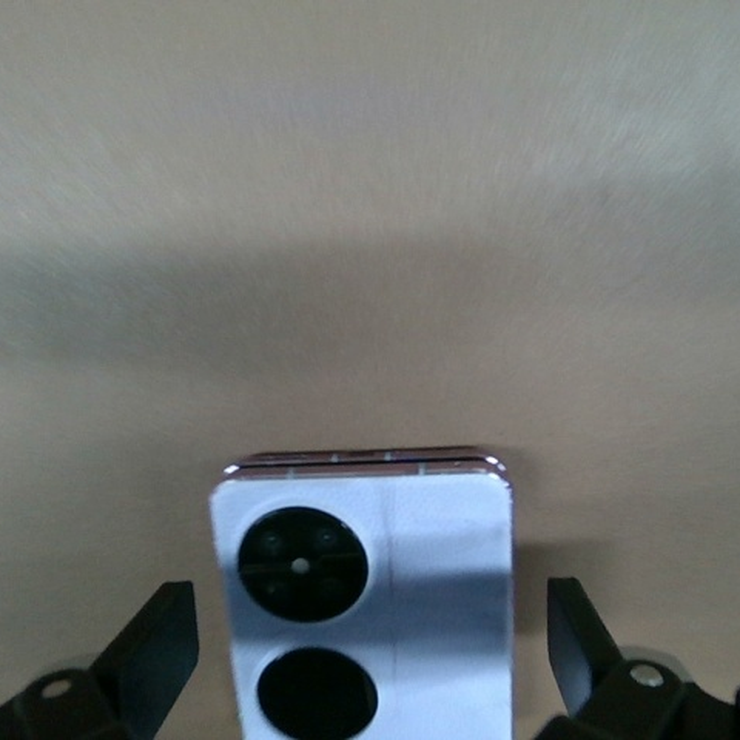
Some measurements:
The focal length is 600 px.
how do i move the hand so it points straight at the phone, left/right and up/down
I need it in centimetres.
0.0cm to the left, 1.8cm up.
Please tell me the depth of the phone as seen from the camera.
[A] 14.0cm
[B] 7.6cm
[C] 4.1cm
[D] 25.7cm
[A]
